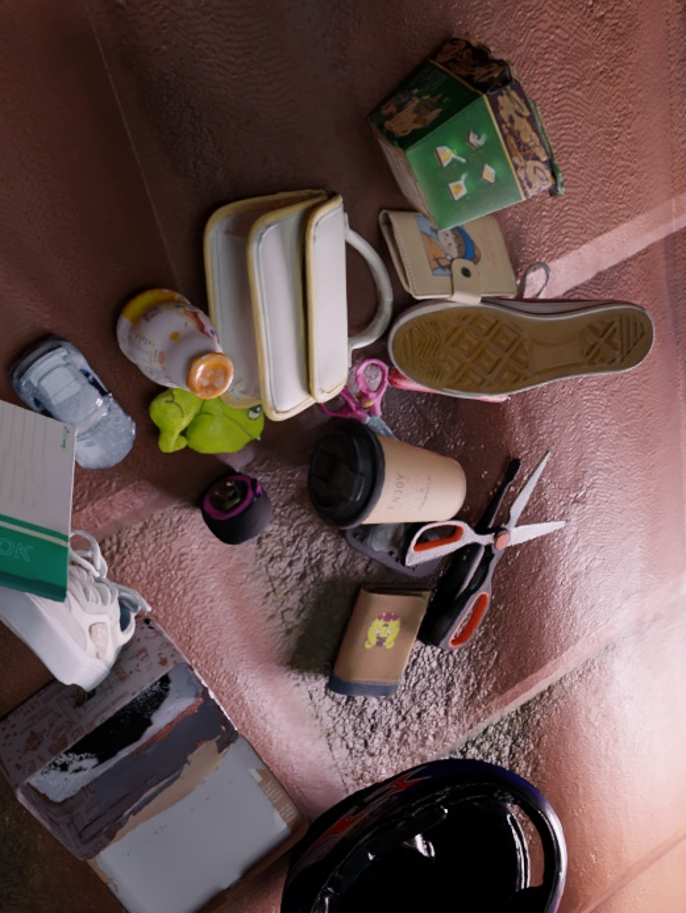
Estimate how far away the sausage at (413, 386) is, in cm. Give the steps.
Endpoints: (389, 374), (504, 402)
Physical size ~ 10.8 cm
Apparent size = sqrt((504 - 389)**2 + (402 - 374)**2) = 118 px
Focal length ~ 1210 px
Distance from the camera = focal length * physical size / apparent size = 1210 * 10.8 / 118 = 110.7 cm
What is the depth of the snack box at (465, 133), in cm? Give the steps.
Endpoints: (444, 41), (522, 202)
Physical size ~ 14.0 cm
Apparent size = sqrt((522 - 444)**2 + (202 - 41)**2) = 179 px
Distance from the camera = focal length * physical size / apparent size = 1210 * 14.0 / 179 = 94.6 cm
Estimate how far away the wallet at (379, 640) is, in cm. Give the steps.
Endpoints: (395, 588), (359, 696)
Physical size ~ 11.4 cm
Apparent size = sqrt((395 - 359)**2 + (696 - 588)**2) = 114 px
Distance from the camera = focal length * physical size / apparent size = 1210 * 11.4 / 114 = 121.0 cm
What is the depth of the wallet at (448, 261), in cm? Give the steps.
Endpoints: (379, 212), (516, 295)
Physical size ~ 13.3 cm
Apparent size = sqrt((516 - 379)**2 + (295 - 212)**2) = 160 px
Distance from the camera = focal length * physical size / apparent size = 1210 * 13.3 / 160 = 100.6 cm
